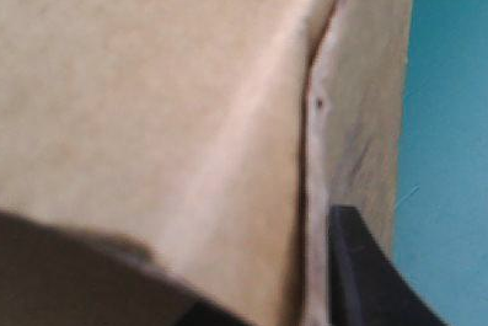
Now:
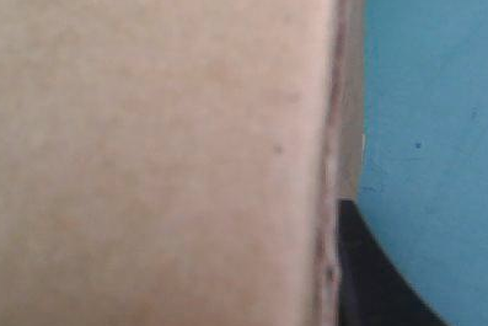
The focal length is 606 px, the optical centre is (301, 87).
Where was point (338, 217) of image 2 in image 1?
on the gripper
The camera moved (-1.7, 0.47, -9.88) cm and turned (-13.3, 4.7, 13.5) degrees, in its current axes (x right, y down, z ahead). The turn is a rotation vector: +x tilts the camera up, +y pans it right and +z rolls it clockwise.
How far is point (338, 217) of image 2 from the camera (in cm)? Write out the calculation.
Match in image 1: it moves with the camera, so can't triangulate
Estimated depth ≈ 10.8 cm
